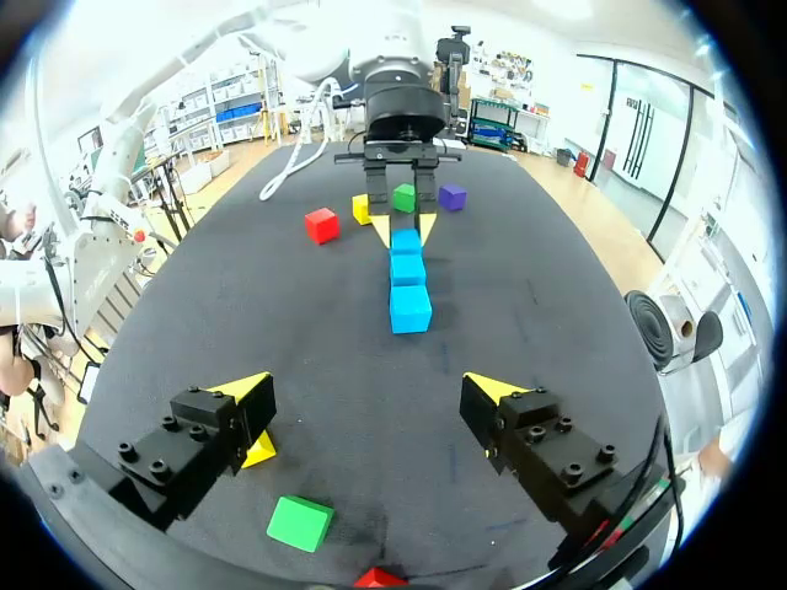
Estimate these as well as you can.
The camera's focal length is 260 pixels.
Input: What's the spatial distance between the blue cube at pixel (411, 307) and the green cube at pixel (406, 191)?
Output: 21.1 centimeters.
Input: What's the spatial distance between the small purple cube at pixel (451, 193) and the red cube at pixel (321, 221)?
Output: 19.4 centimeters.
Input: Next: the blue cube at pixel (411, 307) or the green cube at pixel (406, 191), which is closer to the camera?
Output: The blue cube.
Input: I'm curious how wide the blue cube at pixel (411, 307) is.
Output: 3.3 centimeters.
